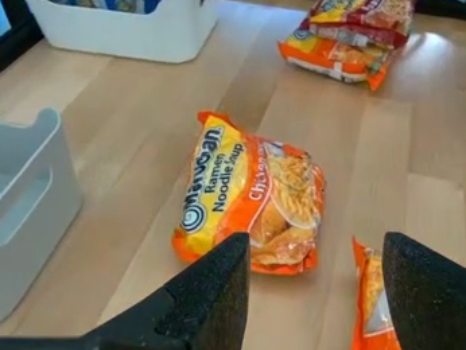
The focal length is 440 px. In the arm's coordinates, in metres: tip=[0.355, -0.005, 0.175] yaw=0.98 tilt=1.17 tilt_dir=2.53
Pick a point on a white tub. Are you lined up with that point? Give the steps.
White tub: pixel (116, 8)
Going straight down, the gripper lands: below the image
Gap right in the image ≈ -0.168 m
Gap up in the image ≈ 0.375 m
Image right, in the arm's axes = (cos(yaw), sin(yaw)) = (cos(0.98), sin(0.98)) = (0.557, 0.830)
Image up, in the arm's axes = (-sin(yaw), cos(yaw)) = (-0.830, 0.557)
Move = gap right × image right + gap up × image up = -0.168 × (0.557, 0.830) + 0.375 × (-0.830, 0.557) = (-0.405, 0.069) m
New position = tip + move = (0.355, -0.005) + (-0.405, 0.069) = (-0.050, 0.064) m
Length of the move = √((-0.405)² + 0.069²) = 0.411 m
Lined up (within 0.02 m)? 0.411 ≥ 0.02, so no
